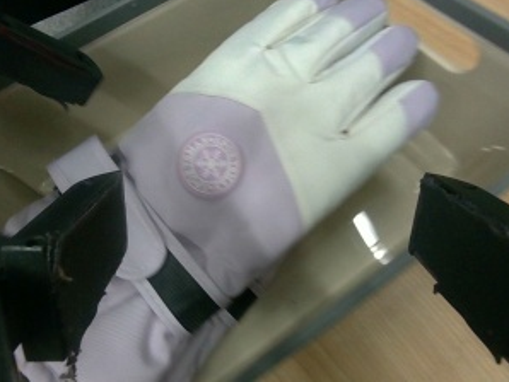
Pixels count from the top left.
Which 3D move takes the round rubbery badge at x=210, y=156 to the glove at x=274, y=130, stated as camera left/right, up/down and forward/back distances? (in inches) 1.1 to the right, 0.5 up, 0.2 forward
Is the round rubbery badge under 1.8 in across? Yes
